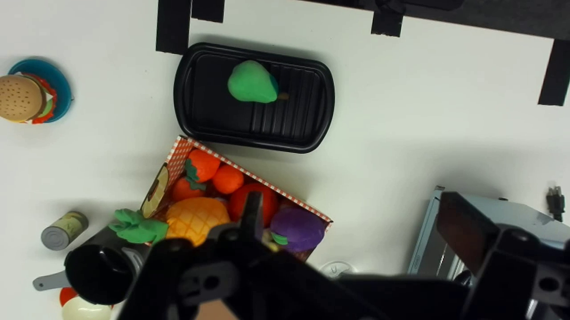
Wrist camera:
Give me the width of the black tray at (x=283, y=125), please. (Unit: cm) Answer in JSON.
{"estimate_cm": 15.3}

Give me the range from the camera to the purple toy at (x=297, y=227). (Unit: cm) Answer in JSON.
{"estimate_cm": 49.1}

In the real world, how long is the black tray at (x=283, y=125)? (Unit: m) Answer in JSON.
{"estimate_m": 0.257}

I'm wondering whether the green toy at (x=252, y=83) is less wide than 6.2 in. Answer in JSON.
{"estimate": true}

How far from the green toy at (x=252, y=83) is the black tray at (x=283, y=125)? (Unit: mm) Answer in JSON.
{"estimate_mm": 97}

